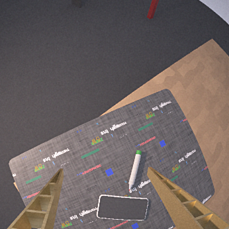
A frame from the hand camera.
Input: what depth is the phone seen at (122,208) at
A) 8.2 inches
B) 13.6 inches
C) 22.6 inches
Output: B
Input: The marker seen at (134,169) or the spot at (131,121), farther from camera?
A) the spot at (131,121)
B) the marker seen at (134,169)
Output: A
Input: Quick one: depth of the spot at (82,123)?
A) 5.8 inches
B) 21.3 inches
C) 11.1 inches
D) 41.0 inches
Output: D
